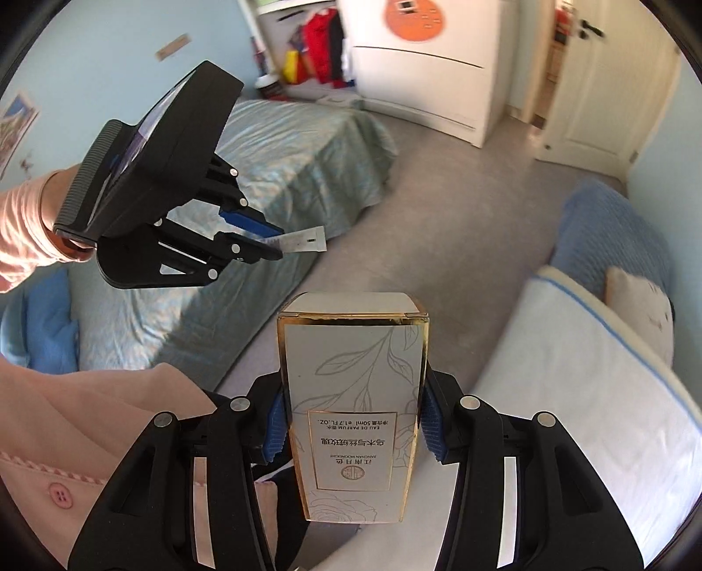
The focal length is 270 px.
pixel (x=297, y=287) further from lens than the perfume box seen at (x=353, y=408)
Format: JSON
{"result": true}
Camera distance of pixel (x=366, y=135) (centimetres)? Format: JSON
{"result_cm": 86}
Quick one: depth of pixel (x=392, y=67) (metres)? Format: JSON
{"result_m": 1.04}
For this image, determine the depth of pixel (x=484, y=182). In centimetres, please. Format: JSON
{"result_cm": 108}
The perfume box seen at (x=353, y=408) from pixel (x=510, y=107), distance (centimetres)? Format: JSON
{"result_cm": 191}
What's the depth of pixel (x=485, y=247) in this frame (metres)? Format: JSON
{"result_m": 0.96}
